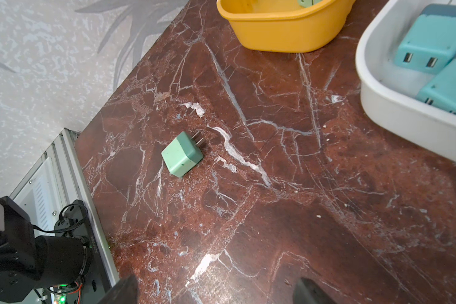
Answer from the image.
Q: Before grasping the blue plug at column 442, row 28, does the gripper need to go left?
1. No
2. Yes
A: 1.
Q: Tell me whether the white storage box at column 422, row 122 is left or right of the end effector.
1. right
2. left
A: 1.
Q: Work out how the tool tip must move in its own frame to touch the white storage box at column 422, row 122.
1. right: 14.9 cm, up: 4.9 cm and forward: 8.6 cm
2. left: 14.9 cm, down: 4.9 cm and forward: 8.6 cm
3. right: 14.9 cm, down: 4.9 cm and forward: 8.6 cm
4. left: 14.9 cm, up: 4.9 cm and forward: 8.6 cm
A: 1.
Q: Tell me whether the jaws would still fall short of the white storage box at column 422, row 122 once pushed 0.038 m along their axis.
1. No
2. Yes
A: 2.
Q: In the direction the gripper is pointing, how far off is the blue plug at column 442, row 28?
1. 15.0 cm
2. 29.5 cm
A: 1.
